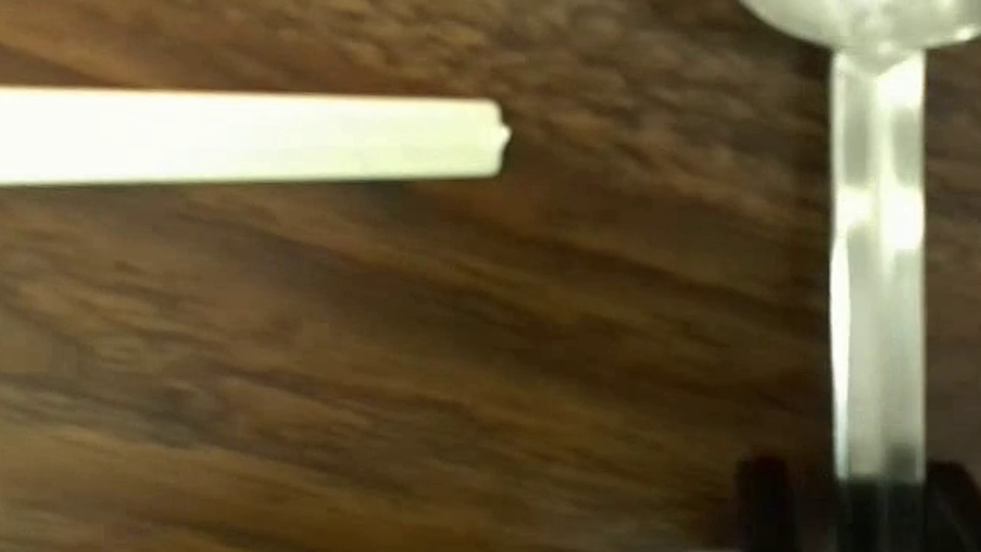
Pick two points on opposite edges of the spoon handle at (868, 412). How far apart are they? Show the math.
Physical size ≈ 1.2 cm
Endpoints: (835, 413), (924, 412)
Size in the image = sqrt((924 - 835)^2 + (413 - 412)^2) = 89 px
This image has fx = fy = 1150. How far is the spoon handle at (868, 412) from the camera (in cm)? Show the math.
Depth = focal length * physical size / size in the image = 1150 * 1.2 / 89 = 15.5 cm
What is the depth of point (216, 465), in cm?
15.1
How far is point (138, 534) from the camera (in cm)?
15.2
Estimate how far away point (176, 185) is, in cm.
13.9
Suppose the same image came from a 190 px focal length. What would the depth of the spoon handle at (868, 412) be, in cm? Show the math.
Depth = focal length * physical size / size in the image = 190 * 1.2 / 89 = 2.6 cm
